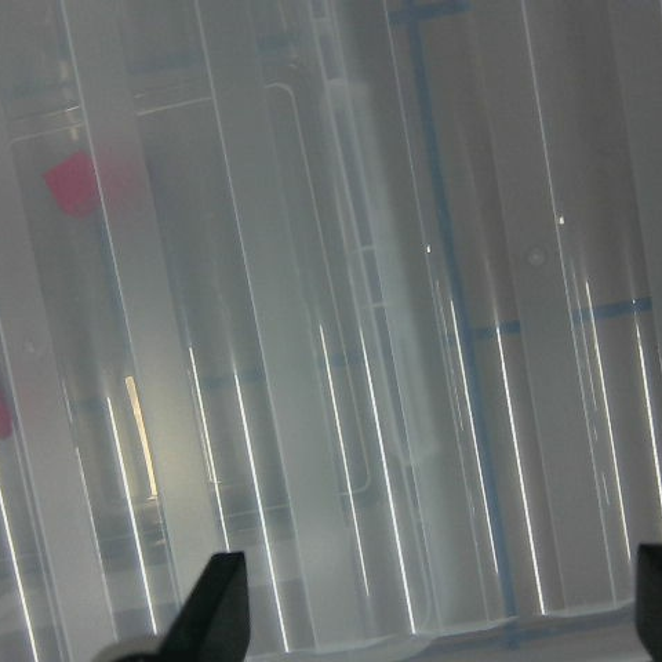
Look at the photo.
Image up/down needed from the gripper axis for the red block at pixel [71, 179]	Up.
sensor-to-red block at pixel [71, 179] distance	0.47 m.
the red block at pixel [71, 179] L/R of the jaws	Left.
